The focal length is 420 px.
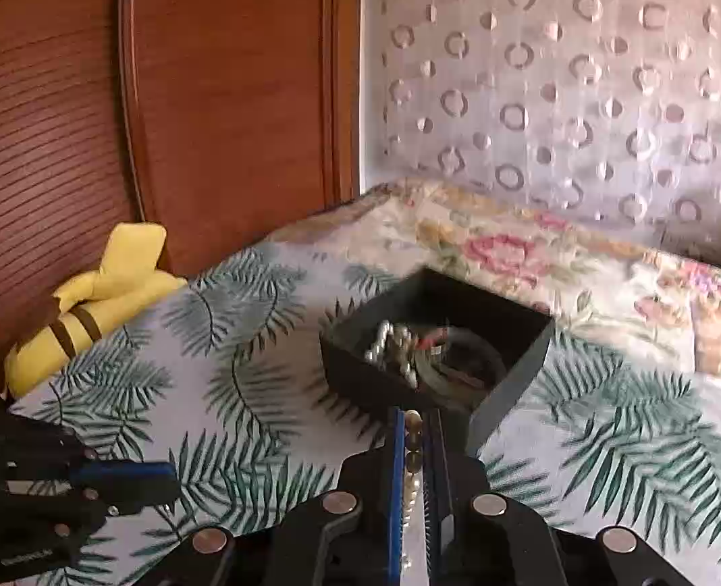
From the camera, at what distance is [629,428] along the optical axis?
0.25 m

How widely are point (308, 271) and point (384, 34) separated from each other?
6.733ft

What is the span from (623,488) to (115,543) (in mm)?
342

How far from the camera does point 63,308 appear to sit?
1.757ft

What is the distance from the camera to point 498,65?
1.74m

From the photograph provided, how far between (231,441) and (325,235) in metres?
0.87

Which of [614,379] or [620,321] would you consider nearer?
[614,379]

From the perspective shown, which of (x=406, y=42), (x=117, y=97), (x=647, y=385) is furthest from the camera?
(x=406, y=42)

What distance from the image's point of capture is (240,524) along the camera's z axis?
22.2 centimetres

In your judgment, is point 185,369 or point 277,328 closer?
point 185,369

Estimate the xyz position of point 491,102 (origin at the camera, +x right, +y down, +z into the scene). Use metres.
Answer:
(0.624, -0.963, 1.855)

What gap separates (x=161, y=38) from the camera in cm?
74.6

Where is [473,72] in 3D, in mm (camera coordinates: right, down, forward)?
(532, -1120, 1827)

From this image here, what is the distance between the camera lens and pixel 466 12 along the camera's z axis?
1.69 meters

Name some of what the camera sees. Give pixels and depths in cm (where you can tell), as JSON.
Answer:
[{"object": "gold bead necklace", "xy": [414, 458]}, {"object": "floral bedspread", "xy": [551, 262], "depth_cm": 106.5}, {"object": "wooden wardrobe", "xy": [78, 67]}, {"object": "black open box", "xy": [436, 343], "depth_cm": 30.9}, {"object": "yellow plush toy", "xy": [98, 296], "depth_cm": 61.0}]

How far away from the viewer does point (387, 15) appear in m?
1.91

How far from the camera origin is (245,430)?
0.29 m

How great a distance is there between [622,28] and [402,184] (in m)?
1.29
